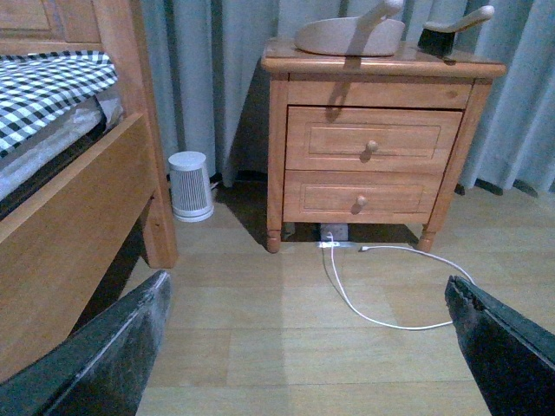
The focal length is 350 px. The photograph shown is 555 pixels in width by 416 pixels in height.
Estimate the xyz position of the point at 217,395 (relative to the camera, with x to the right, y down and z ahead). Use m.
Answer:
(-0.107, 0.328, 0.615)

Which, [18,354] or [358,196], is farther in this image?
[358,196]

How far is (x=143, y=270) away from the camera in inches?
32.17

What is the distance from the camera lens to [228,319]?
0.764 metres

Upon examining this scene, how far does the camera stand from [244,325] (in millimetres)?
749

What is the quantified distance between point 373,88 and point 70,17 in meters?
0.574

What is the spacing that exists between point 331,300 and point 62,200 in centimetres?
60.4

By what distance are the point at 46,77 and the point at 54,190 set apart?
186 millimetres

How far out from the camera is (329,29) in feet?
2.230

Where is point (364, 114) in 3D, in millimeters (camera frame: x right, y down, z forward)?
(189, -211, 744)

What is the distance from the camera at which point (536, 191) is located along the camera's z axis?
49.52 inches

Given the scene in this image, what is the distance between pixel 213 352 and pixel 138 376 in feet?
2.160

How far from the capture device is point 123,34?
1.906ft

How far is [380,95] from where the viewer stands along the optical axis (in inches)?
28.26

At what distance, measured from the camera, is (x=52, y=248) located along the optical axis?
0.379 meters

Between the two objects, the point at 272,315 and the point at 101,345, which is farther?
the point at 272,315

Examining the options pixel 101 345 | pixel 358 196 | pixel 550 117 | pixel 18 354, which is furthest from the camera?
pixel 550 117
